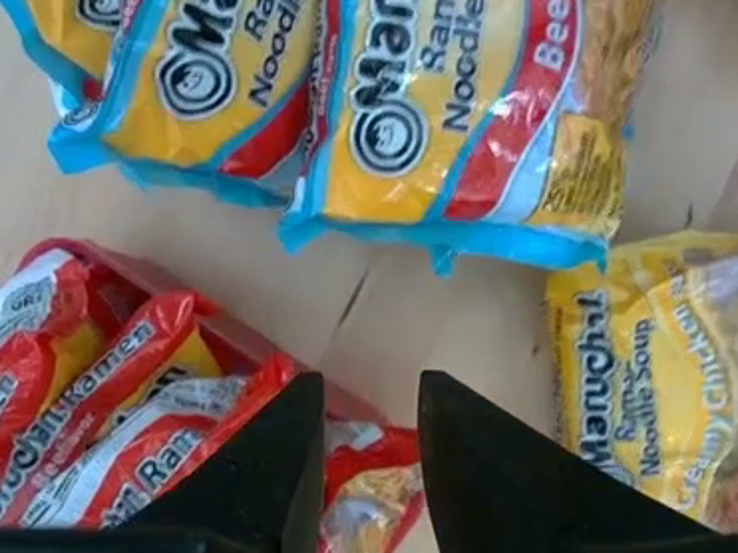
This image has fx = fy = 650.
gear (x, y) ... Not found.
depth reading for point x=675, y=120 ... 30.5 cm.
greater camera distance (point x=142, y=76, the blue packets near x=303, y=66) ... The blue packets near x=303, y=66.
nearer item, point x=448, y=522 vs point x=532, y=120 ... Point x=448, y=522.
